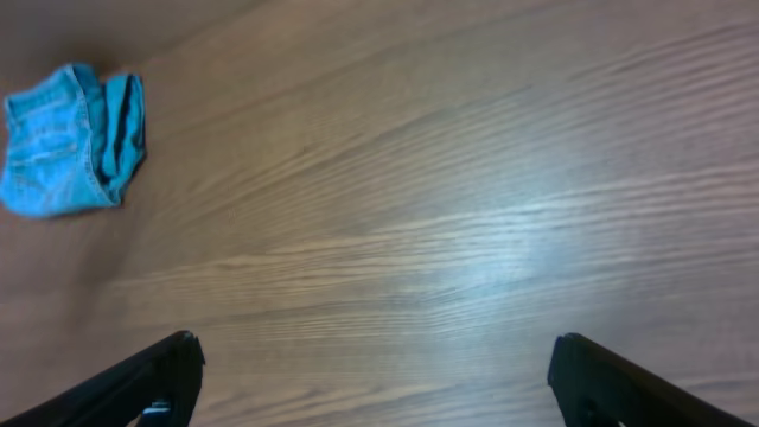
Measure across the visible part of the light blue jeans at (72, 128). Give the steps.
Real size ~ 22.8 cm
Edge pixels: (72, 64), (72, 211)
Size in pixels = 211 - 64 = 147 px
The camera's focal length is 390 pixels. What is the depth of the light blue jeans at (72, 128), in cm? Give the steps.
Depth = focal length * real size / size in pixels = 390 * 22.8 / 147 = 60.5 cm
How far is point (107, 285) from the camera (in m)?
0.58
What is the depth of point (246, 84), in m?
0.55
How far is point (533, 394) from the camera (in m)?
0.34
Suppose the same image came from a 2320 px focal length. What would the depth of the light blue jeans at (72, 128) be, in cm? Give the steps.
Depth = focal length * real size / size in pixels = 2320 * 22.8 / 147 = 359.8 cm
